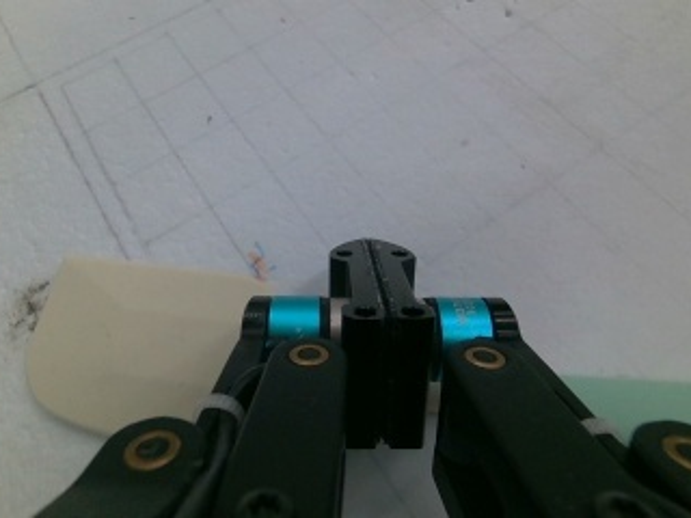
**distance from the cream blade near (132, 357) to the spot near (661, 393)? (Unit: cm) Round it.**
12

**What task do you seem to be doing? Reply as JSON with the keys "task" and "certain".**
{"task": "gripping or reaching for a flat item on the surface", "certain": false}

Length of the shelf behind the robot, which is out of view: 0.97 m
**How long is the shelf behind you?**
The shelf behind me is 0.97 m long.

**What's the distance between point (171, 186) and point (551, 175)? (Unit: cm) Round it.**
10

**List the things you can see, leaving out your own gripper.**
Flat cream piece, pale green item, marked whitish surface

**Please determine whether point (204, 80) is closer to the camera than the spot near (661, 393). Answer yes or no.**
No

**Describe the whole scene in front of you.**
Your black gripper, with its jaws together and bright blue metal parts on either side, is over a whitish surface marked with faint lines. A flat cream piece with rounded corners lies to the left, and part of something pale green shows at the right. There are also a few dark smudges and a small orange and blue mark on the surface.

**Checking: how far is the cream blade near (132, 357) from my camera right now? (Unit: cm) Round it.**
11

